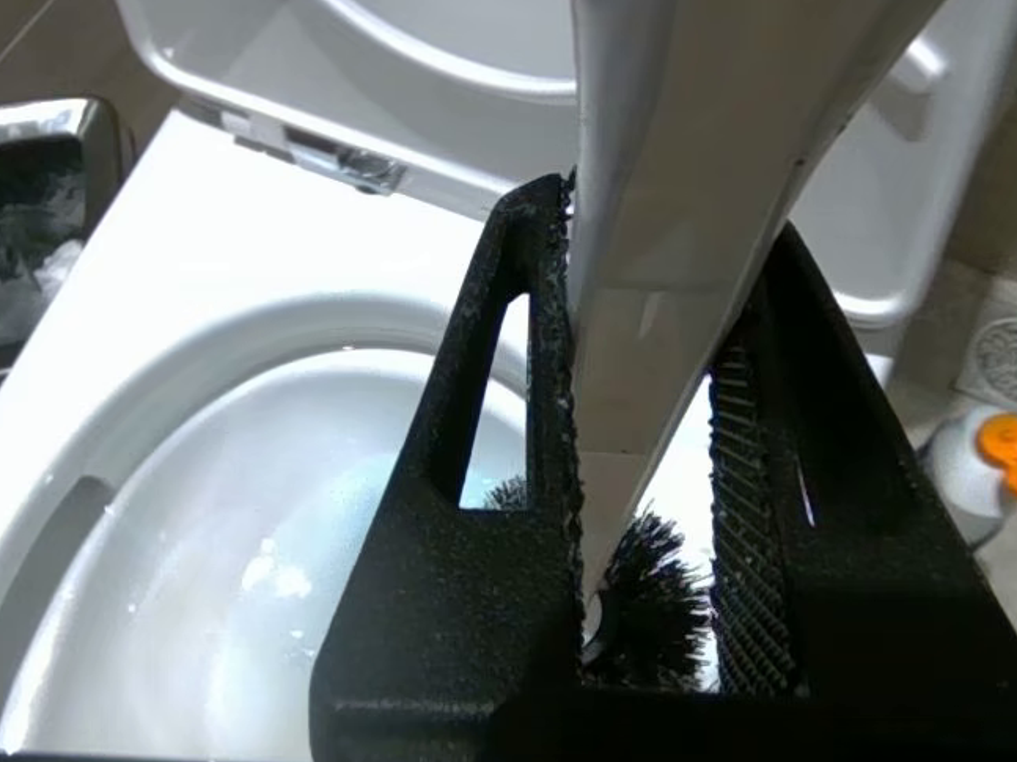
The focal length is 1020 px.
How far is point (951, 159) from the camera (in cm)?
34.8
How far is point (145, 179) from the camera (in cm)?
54.6
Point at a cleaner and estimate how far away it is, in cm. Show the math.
Pixel: (981, 462)
Opposite edges: (961, 418), (1014, 510)
Span in the image = √((1014 - 961)² + (510 - 418)²) = 106 px
True span ≈ 6.1 cm
Depth = focal length · true span / span in the image = 1020 · 6.1 / 106 = 58.7 cm
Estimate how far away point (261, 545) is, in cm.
58.7
